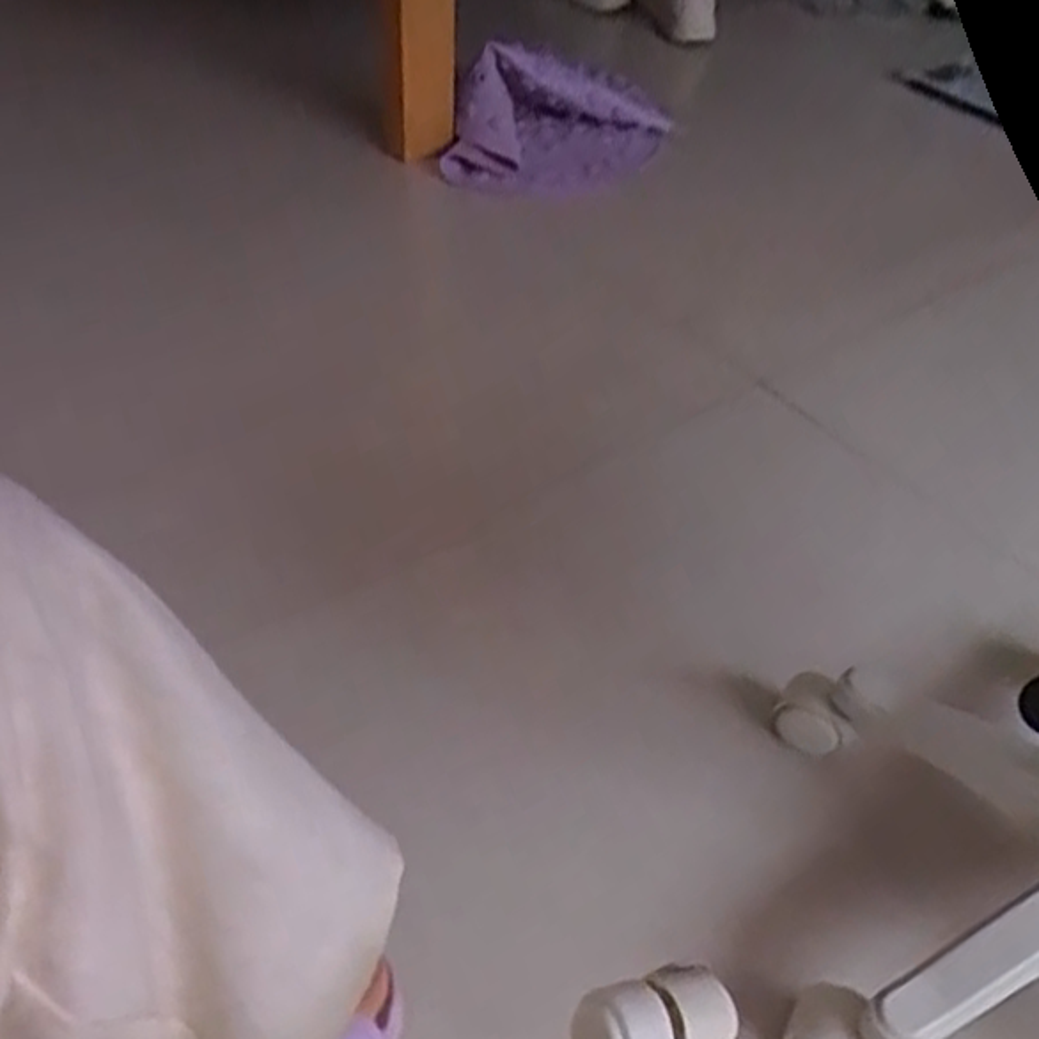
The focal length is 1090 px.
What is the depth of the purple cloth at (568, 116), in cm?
150.7
